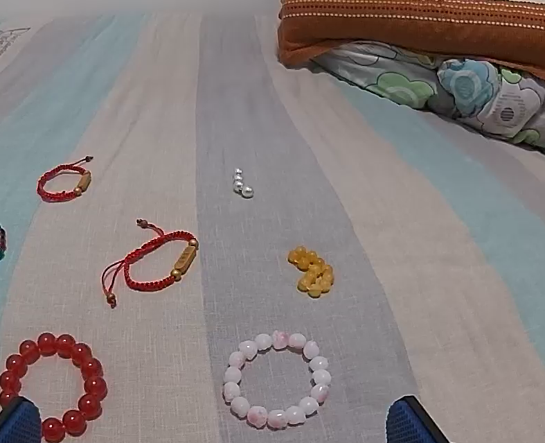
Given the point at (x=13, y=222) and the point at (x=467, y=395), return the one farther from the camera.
point at (x=13, y=222)
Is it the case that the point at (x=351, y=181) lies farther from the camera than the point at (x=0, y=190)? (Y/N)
Y
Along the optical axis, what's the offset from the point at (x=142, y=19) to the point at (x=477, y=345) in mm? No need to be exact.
-760
